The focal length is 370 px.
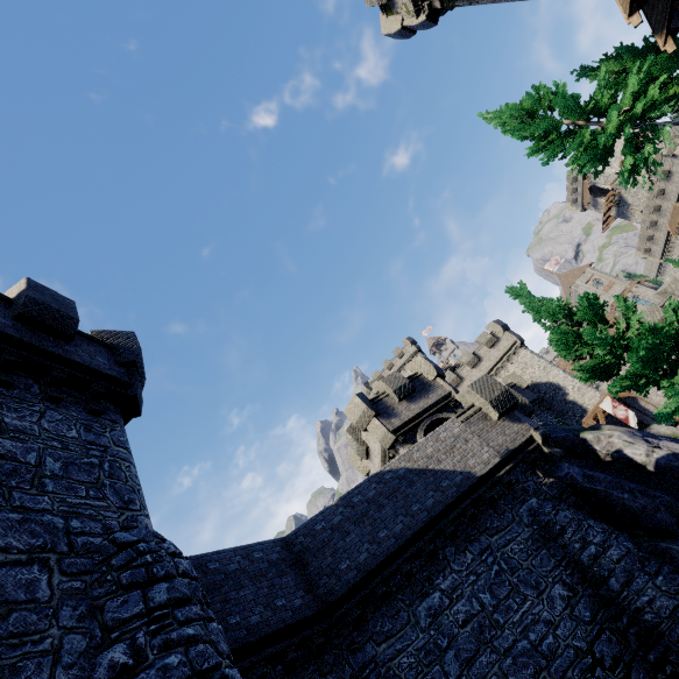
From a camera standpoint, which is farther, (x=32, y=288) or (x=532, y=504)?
(x=532, y=504)

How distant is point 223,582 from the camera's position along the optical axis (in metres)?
10.2

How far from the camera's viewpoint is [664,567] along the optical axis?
34.4ft

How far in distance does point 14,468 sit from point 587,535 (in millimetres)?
15214

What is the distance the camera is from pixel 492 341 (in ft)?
133

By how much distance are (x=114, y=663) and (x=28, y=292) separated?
8.82 metres

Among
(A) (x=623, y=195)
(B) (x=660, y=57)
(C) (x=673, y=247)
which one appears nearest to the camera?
(B) (x=660, y=57)

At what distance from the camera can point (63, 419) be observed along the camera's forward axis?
8725mm

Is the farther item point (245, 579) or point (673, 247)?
point (673, 247)

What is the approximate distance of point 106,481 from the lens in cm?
817

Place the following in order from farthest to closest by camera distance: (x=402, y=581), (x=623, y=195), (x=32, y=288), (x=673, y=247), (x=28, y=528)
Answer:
1. (x=623, y=195)
2. (x=673, y=247)
3. (x=402, y=581)
4. (x=32, y=288)
5. (x=28, y=528)

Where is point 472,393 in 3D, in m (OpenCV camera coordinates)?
(5.94, 2.36, 16.32)

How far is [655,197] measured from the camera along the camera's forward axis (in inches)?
1906

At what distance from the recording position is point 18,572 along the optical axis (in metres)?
5.55

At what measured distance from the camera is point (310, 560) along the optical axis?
40.2ft

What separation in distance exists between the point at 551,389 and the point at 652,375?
27.6 m

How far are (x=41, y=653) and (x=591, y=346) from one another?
51.1ft

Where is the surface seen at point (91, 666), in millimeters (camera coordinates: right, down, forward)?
(-3335, 4427, 5263)

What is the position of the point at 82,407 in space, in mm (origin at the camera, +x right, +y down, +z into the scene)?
(-6368, 1675, 9574)

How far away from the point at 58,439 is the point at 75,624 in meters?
3.90

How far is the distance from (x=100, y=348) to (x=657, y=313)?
119 feet

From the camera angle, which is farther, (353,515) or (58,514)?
(353,515)

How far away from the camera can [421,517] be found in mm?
12960
